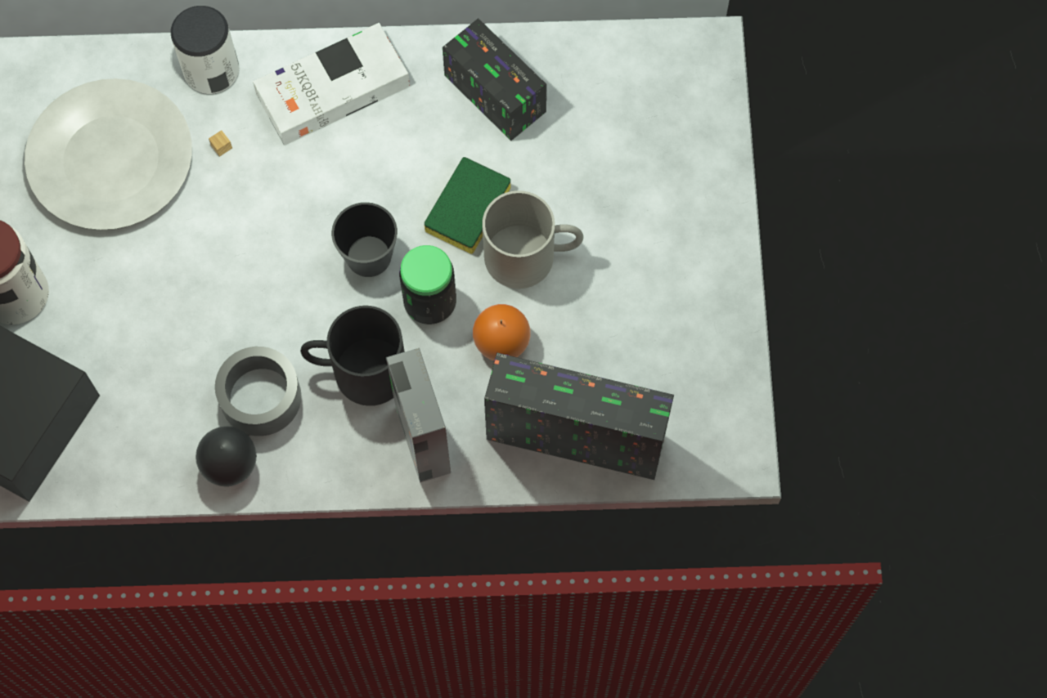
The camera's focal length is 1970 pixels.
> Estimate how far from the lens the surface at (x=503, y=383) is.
~2.30 meters.
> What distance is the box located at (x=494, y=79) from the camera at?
~2.52 meters.
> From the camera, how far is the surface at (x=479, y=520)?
~3.32 meters.
